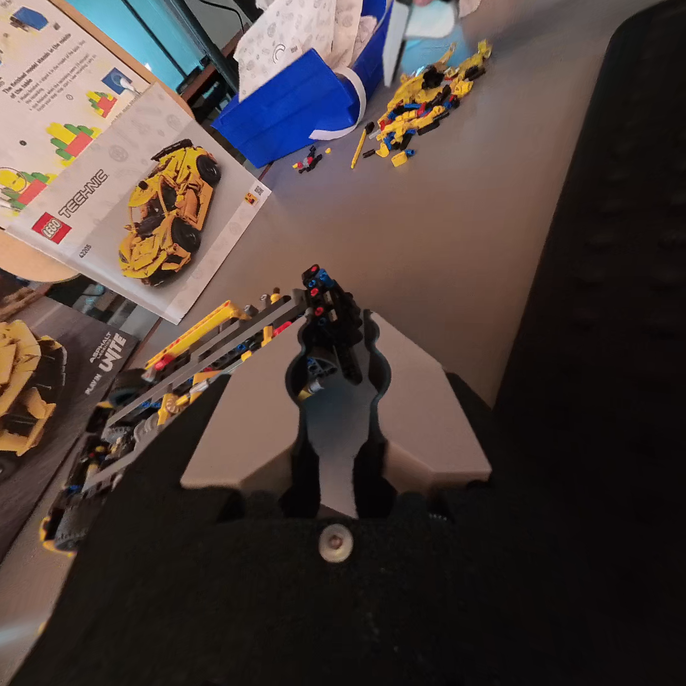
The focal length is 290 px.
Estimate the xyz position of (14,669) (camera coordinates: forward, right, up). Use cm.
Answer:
(24.4, -27.9, -27.7)

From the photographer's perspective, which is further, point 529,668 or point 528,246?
point 528,246

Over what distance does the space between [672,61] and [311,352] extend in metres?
0.269

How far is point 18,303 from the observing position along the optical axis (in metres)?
0.365

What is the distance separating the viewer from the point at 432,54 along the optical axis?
1.333 ft

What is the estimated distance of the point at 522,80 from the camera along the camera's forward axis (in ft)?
0.874

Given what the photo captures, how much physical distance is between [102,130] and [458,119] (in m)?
0.460

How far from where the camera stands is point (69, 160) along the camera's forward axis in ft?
1.224

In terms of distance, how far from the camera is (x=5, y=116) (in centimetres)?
34.7

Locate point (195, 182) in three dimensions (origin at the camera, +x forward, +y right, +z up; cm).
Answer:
(42.3, -21.7, 23.7)

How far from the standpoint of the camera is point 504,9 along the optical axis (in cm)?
35.7

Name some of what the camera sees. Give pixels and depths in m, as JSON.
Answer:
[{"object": "printed sheet", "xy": [55, 93], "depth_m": 0.370}, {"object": "part-built brick chassis", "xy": [208, 356], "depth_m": 0.176}, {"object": "grey table", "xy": [427, 222], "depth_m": 0.243}]

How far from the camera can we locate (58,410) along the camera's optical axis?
0.390 meters

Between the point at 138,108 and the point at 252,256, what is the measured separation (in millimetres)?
237

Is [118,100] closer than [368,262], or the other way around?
[368,262]

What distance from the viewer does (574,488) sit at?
0.339 ft

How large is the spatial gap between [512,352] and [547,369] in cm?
2.2

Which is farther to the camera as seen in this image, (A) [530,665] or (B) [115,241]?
(B) [115,241]
